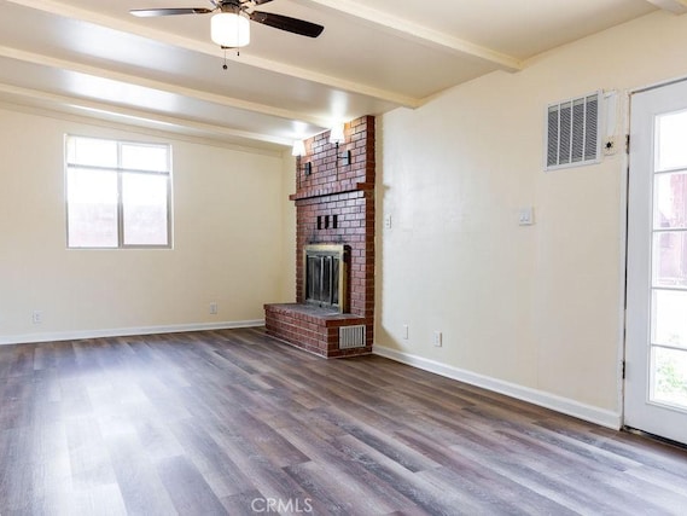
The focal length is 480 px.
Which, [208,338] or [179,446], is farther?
[208,338]

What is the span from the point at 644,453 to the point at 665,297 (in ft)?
2.95

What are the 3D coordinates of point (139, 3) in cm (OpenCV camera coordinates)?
(-126, -157, 294)

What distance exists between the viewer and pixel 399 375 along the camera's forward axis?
14.1ft

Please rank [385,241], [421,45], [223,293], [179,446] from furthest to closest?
[223,293]
[385,241]
[421,45]
[179,446]

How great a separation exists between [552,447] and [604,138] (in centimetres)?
194

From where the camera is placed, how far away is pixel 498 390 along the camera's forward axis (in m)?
3.77

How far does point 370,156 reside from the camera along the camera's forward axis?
5167mm

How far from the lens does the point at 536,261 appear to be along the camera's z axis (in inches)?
137

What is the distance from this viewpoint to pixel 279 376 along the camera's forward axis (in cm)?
418

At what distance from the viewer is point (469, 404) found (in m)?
3.47

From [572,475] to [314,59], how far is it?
10.7 feet

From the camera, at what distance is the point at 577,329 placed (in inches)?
127

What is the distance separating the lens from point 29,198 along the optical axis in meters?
5.42

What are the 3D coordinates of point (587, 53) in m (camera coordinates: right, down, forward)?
(1.64, -1.37, 3.19)

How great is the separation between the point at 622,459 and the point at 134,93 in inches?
189

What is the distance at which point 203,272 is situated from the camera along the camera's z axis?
21.3 feet

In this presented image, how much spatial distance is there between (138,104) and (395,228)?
9.78 ft

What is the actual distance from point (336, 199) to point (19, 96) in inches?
135

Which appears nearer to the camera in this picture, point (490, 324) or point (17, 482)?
point (17, 482)

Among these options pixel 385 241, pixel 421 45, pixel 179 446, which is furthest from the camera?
pixel 385 241

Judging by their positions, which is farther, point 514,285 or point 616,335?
point 514,285

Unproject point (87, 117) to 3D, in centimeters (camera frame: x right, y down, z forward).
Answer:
(-304, -166, 565)
